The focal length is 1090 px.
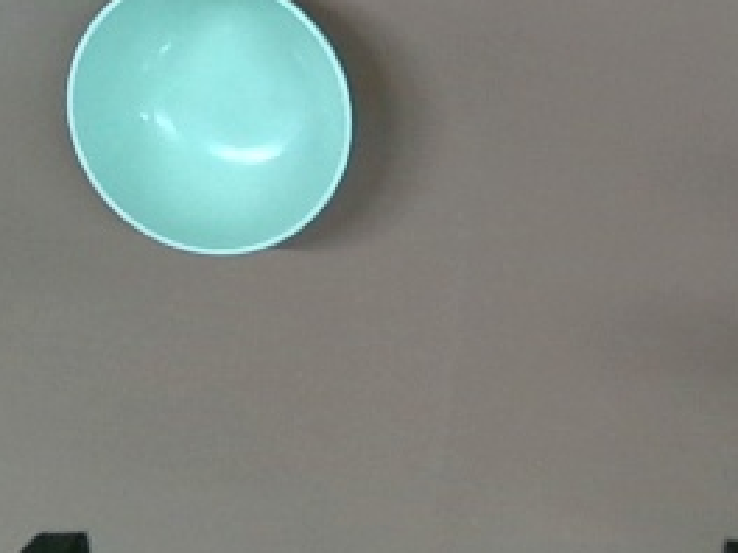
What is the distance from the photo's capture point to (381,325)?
1.935 feet

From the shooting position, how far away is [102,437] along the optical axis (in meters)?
0.645

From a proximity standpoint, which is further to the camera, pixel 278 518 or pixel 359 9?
pixel 278 518

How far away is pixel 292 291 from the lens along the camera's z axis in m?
0.592

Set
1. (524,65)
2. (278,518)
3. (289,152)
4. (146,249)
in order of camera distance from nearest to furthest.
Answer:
(524,65) < (289,152) < (146,249) < (278,518)

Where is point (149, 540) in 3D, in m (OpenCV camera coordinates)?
(-0.126, 0.152, 0.663)

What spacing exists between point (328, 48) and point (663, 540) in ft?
1.080

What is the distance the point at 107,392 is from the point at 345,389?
136mm

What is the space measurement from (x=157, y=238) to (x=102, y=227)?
0.240 ft

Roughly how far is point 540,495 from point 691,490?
0.272 ft

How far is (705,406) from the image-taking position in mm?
572

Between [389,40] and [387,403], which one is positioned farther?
[387,403]

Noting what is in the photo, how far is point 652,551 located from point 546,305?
0.158m

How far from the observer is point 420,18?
528 mm

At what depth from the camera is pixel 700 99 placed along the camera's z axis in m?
0.516

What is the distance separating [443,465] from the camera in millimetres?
612

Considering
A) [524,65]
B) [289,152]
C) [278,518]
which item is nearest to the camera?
[524,65]

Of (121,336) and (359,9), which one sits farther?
(121,336)

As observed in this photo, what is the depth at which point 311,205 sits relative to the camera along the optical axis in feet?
1.718

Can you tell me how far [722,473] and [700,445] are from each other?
21 millimetres

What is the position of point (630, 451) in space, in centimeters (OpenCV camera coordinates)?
(14.3, 9.5, 59.0)

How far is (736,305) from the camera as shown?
550 mm

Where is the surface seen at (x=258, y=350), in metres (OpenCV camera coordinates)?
(-0.059, 0.039, 0.608)
